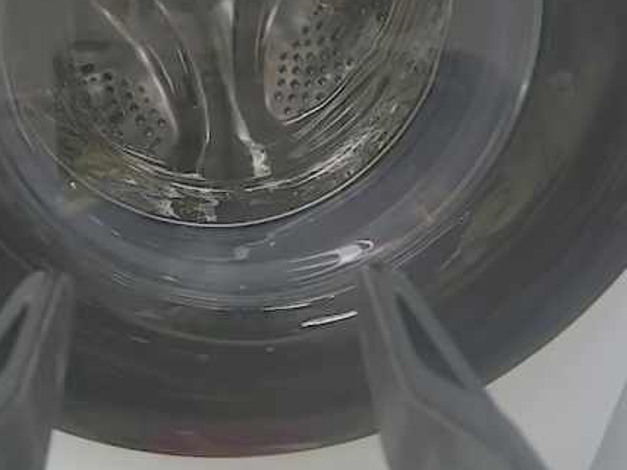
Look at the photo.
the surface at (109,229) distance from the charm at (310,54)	charm not found
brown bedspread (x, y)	can't see any brown bedspread
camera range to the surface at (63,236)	42 centimetres
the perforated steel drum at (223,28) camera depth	42 centimetres
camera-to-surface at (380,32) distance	44 centimetres
